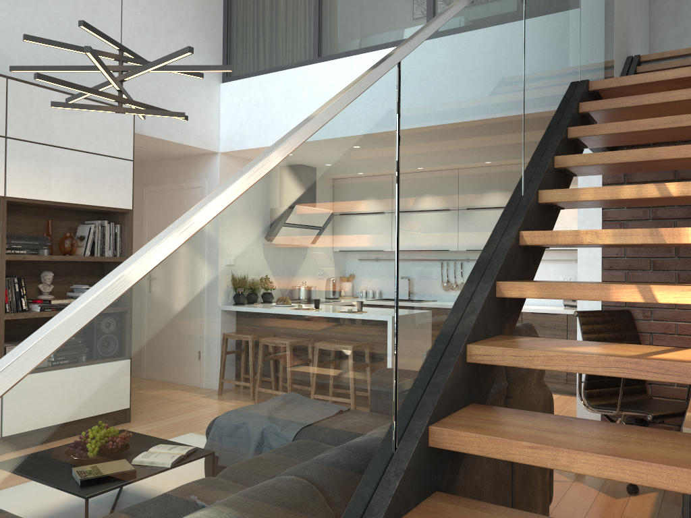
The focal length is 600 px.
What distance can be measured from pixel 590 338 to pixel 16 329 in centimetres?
395

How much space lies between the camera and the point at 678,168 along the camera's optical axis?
8.35ft

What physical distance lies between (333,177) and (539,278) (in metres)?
5.93

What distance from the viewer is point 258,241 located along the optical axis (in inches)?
39.4

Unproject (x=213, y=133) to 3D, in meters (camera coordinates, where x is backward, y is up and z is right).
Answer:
(-5.99, 1.25, -1.32)

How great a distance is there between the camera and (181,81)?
5.63 meters

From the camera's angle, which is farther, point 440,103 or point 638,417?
point 638,417

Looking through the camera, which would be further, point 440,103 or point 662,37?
point 662,37

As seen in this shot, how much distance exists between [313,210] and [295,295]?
0.17m

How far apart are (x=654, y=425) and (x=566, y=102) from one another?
7.56ft

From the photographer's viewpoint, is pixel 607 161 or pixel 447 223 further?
pixel 607 161

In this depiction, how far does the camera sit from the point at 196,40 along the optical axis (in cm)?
579

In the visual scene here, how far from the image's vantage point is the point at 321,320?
1.16m

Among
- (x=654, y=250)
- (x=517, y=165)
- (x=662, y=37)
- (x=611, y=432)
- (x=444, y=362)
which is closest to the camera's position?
(x=611, y=432)

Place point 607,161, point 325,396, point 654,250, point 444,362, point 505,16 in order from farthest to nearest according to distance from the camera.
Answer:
point 654,250
point 607,161
point 505,16
point 444,362
point 325,396

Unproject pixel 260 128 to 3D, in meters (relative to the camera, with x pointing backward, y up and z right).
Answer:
(-5.78, 1.26, -0.82)

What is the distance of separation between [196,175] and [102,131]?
173 cm

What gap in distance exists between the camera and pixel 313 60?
548cm

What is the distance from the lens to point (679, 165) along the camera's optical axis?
2461 millimetres

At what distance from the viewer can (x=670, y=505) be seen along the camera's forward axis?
3199 mm

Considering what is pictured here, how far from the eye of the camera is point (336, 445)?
1.20 metres

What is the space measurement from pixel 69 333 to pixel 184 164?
5.89m

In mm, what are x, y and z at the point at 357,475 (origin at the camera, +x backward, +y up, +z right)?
(-1273, -460, 25)
